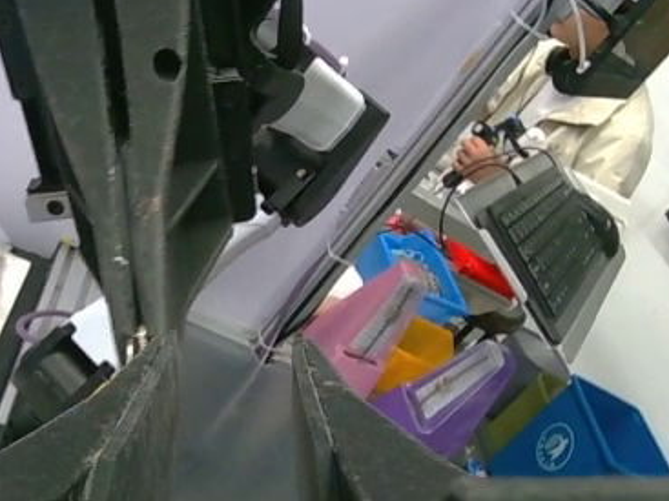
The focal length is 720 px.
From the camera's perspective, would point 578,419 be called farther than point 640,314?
No

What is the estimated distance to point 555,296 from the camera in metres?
0.724

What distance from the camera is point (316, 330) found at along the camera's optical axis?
39.07 inches

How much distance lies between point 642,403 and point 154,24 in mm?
2724

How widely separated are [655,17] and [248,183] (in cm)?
50.5

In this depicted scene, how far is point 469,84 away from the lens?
2.541 feet

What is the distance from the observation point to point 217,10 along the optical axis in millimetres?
225

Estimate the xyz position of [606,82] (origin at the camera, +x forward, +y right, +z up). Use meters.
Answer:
(0.676, 0.245, 0.152)

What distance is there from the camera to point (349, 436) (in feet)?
0.304

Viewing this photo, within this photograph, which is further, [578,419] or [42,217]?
[578,419]

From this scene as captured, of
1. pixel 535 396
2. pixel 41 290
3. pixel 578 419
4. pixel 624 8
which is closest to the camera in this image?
pixel 624 8

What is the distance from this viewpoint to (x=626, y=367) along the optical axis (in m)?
2.718

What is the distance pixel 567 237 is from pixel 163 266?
74.2 centimetres

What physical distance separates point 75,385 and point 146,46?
435 mm

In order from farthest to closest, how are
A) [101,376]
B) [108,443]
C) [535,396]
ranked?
[535,396] > [101,376] > [108,443]

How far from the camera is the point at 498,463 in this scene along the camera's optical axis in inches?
100.86

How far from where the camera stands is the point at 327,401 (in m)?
0.106

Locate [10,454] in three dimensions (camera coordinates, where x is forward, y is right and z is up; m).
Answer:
(0.083, -0.040, -0.025)

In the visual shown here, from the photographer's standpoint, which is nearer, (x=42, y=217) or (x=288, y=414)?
(x=42, y=217)

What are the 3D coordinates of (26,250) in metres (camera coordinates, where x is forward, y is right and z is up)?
(0.874, -0.392, 0.000)

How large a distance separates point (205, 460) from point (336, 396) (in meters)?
0.702

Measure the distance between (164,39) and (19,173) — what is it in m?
0.707

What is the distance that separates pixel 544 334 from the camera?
69.6cm
